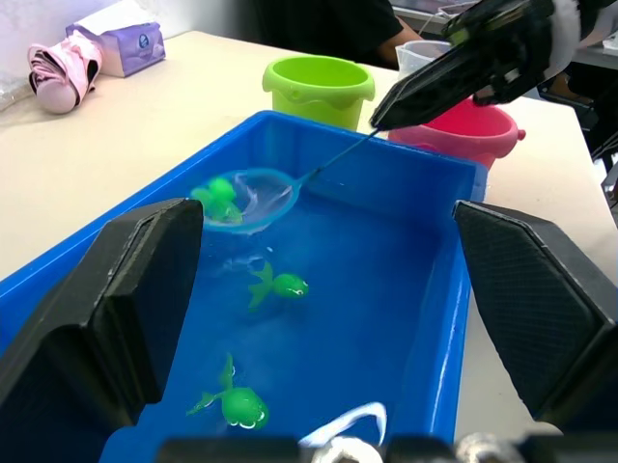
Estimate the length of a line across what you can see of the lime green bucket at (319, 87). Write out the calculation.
Physical size ≈ 10.7 cm
Edges: (264, 74), (370, 100)
Size in the image = √((370 - 264)² + (100 - 74)²) = 109 px
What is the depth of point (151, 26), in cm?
62.2
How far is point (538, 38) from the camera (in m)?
0.224
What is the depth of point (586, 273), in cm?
6.1
